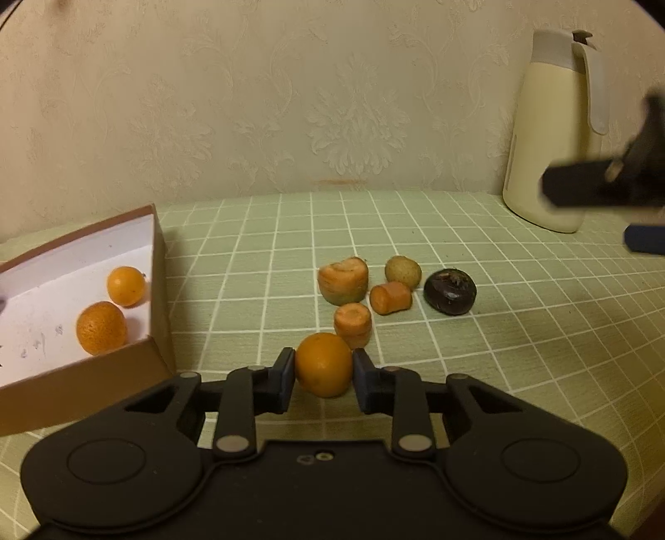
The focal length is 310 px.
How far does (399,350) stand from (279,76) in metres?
0.349

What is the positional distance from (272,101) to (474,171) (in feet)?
1.019

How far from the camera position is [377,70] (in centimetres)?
33.0

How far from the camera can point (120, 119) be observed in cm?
32.4

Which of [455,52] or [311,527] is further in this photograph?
[455,52]

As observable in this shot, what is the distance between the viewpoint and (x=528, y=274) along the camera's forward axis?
0.252 m

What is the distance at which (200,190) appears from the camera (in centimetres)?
40.8

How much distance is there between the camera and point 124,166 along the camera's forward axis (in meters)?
0.366

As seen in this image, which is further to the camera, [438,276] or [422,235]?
[422,235]

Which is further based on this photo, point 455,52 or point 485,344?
point 455,52

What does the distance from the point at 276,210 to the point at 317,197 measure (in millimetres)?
57

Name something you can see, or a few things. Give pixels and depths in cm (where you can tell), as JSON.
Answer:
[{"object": "orange", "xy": [323, 364], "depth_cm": 13.1}, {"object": "cardboard box", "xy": [41, 345]}, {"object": "white-lined box", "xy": [156, 258]}, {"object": "dark fruit", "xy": [449, 290], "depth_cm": 20.7}, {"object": "green checked cloth", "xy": [520, 332], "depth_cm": 19.5}, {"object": "cream jug", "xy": [553, 137], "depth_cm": 26.6}]

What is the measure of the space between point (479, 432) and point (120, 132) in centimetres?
49.9

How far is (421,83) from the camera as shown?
1.117 feet

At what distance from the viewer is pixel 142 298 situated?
22.7cm

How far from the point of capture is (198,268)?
26.7 cm

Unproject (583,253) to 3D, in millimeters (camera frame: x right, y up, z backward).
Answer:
(317, 35, -285)

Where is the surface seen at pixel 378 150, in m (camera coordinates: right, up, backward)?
(0.070, 0.179, -0.398)
